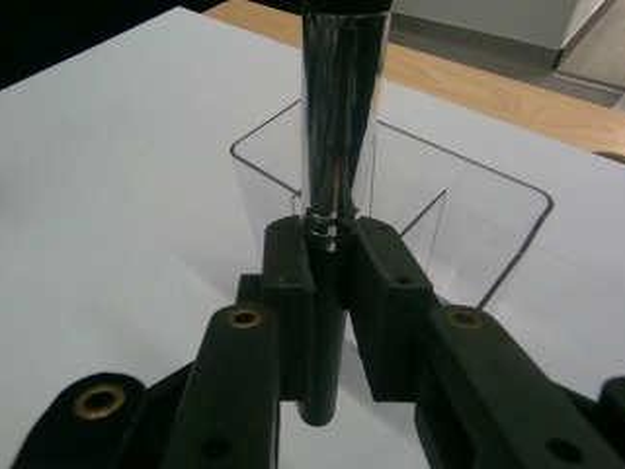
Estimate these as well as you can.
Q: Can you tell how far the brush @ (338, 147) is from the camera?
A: 0.084 m
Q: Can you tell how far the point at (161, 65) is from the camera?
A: 0.466 m
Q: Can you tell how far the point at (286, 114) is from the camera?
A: 0.216 m
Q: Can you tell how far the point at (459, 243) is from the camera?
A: 0.219 m
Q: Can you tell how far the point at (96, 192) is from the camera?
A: 0.337 m
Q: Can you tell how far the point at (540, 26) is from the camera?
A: 1.417 m
